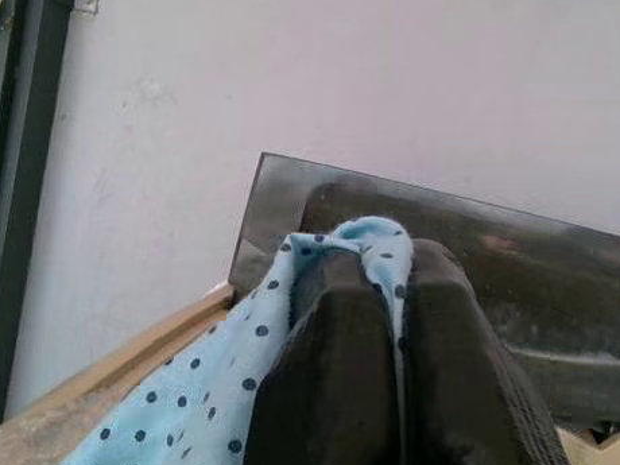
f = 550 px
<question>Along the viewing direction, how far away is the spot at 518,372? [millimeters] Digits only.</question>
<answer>65</answer>
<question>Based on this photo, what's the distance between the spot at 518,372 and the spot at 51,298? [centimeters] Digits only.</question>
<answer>76.8</answer>
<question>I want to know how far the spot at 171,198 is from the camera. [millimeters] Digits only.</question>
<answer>685</answer>
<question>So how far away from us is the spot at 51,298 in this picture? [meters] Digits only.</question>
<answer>0.736</answer>
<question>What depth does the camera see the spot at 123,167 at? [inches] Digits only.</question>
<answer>27.3</answer>
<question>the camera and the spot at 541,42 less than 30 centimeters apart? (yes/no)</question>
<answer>No</answer>
